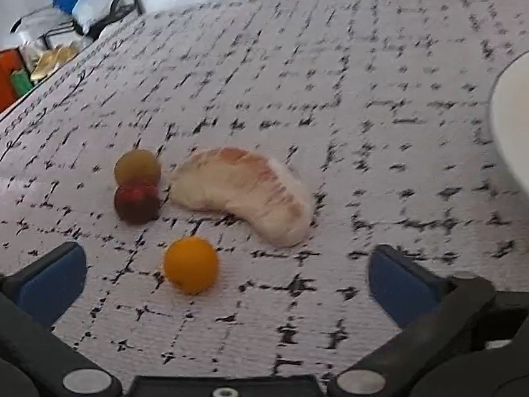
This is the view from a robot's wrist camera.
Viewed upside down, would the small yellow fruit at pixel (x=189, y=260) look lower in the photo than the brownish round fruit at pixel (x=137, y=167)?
No
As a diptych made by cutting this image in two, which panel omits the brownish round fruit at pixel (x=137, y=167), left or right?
Right
